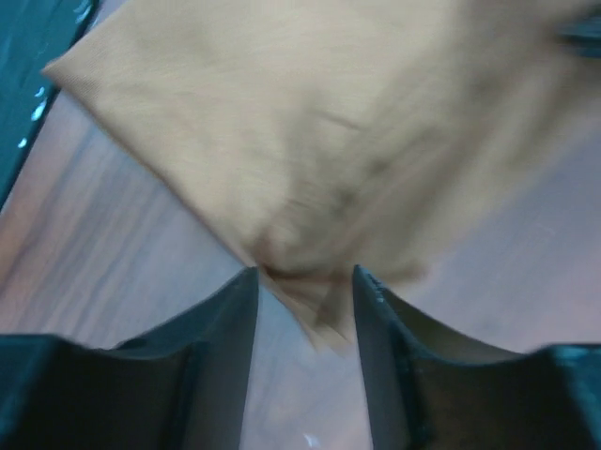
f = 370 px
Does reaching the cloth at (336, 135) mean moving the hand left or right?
I'm going with right.

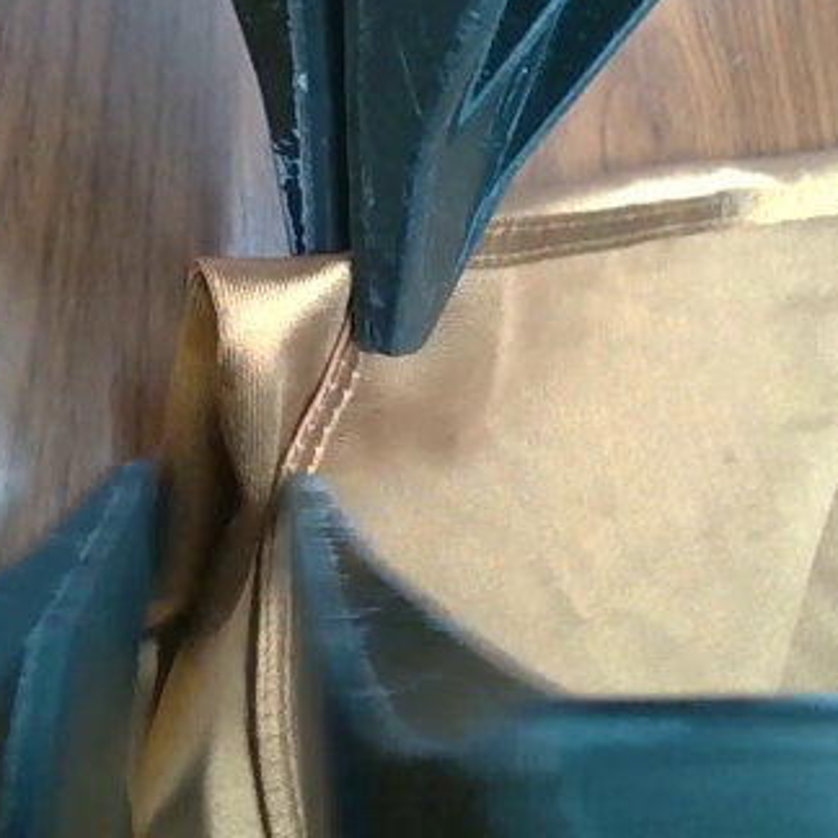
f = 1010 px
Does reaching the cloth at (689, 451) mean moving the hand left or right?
I'm going with right.

